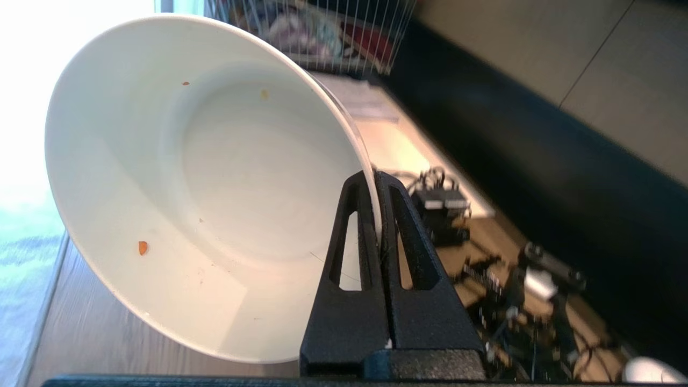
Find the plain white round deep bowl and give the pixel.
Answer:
[215,183]

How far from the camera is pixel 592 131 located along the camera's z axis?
0.608m

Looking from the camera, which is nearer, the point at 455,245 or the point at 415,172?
the point at 455,245

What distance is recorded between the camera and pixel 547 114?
2.209 feet

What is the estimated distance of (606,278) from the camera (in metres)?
0.605

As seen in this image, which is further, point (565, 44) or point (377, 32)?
point (377, 32)

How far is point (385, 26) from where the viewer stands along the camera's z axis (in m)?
0.939

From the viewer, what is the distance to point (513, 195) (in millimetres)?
773

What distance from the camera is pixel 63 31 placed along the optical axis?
149.1 centimetres

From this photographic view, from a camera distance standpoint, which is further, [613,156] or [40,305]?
[40,305]

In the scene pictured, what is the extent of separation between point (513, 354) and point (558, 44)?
0.554 metres

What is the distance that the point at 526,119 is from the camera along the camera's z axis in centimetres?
71.7

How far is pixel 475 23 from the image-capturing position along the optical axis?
80.7 centimetres

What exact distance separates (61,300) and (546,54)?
1156mm

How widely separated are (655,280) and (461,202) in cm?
32.3

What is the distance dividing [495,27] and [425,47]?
0.230 m

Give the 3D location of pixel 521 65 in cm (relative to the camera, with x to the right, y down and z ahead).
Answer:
(36.6, -27.0, 71.2)

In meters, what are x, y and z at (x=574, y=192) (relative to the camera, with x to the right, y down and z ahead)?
(0.433, -0.007, 0.645)
